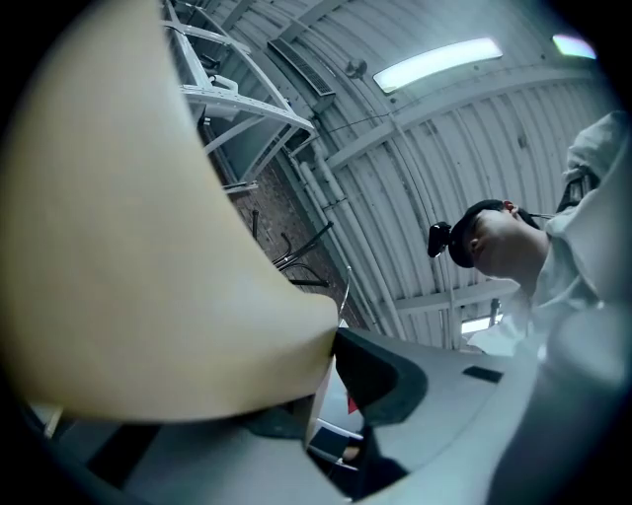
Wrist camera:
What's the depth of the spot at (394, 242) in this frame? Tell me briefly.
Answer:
The spot at (394, 242) lies at roughly 1.58m from the camera.
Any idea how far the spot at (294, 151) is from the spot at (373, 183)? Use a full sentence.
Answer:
In the real scene, the spot at (294, 151) and the spot at (373, 183) are separated by 0.88m, point to point.
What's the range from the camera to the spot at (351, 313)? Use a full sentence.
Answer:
Along the camera's viewing axis, the spot at (351, 313) is 1.67m out.
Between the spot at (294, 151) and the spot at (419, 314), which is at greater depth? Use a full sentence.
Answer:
Of the spot at (294, 151) and the spot at (419, 314), the more distant from the viewpoint is the spot at (419, 314).
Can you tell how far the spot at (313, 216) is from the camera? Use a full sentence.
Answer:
In camera coordinates, the spot at (313, 216) has a depth of 1.59m.
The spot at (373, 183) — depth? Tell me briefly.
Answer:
Measured from the camera, the spot at (373, 183) is 1.44m away.
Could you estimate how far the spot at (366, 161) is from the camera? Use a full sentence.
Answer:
In camera coordinates, the spot at (366, 161) has a depth of 1.37m.
